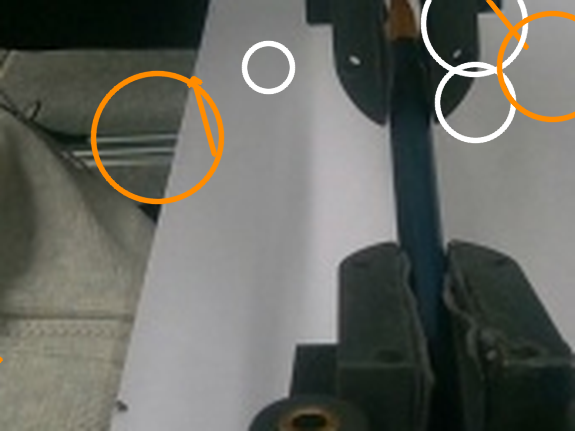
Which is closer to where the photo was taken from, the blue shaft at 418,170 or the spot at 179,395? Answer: the blue shaft at 418,170
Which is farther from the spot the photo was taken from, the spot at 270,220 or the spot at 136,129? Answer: the spot at 136,129
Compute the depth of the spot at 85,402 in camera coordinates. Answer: 20.3 centimeters
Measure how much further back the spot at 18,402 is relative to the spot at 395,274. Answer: 10.4 centimeters
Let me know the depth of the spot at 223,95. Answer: 26.5 centimeters
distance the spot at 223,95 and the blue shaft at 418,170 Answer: 16.9 centimeters
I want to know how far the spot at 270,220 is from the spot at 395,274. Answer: 12.0 centimeters
